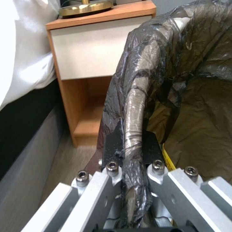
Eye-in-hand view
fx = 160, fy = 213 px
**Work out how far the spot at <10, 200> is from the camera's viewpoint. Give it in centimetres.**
42.7 cm

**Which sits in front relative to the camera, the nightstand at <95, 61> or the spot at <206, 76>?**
the spot at <206, 76>

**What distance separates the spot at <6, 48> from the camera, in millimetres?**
316 mm

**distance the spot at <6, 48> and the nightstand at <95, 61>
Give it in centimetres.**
32.1 cm

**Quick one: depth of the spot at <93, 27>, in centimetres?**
55.3 cm

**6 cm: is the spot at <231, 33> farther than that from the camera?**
yes

